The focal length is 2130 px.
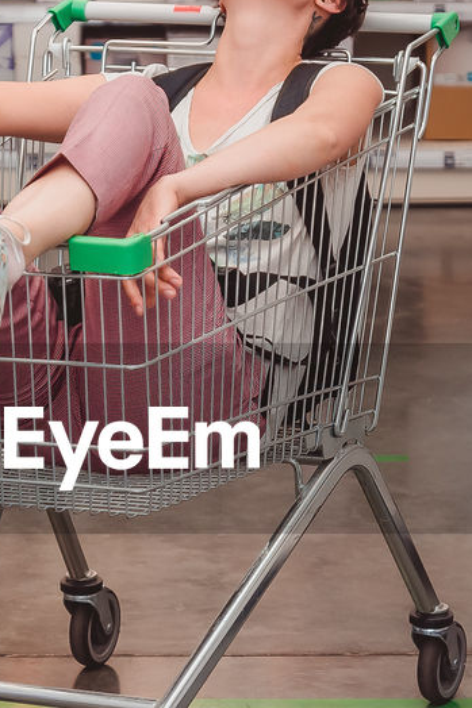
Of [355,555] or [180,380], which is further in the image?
[355,555]

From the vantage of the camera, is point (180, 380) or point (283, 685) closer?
point (180, 380)

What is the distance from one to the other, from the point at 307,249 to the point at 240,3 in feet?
1.43

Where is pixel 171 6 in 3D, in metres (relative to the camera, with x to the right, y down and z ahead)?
(-0.10, -0.55, 3.41)

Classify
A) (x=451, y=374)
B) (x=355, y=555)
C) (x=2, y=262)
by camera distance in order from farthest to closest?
(x=451, y=374) → (x=355, y=555) → (x=2, y=262)

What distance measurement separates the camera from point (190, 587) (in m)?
4.12

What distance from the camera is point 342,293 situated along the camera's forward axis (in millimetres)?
3190

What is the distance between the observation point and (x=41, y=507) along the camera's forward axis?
2851 millimetres

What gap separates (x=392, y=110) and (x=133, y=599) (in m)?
1.32

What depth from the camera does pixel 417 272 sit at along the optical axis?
6.65m

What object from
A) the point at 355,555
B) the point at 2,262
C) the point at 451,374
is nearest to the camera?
the point at 2,262

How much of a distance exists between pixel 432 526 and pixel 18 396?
1.78 meters

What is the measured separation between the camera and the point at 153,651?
3.78 metres

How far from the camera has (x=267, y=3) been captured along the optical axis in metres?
3.29

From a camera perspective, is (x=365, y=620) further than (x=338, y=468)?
Yes

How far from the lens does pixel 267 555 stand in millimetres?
3020

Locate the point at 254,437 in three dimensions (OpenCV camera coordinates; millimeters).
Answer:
(26, 116, 2961)

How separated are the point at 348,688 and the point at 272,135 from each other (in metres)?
1.12

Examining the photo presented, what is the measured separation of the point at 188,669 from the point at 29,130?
85 centimetres

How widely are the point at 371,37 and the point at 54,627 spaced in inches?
49.5

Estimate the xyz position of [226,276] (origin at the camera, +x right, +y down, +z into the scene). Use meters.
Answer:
(-0.01, -0.11, 3.08)

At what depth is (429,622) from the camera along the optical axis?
3502mm

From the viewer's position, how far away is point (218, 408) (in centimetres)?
295
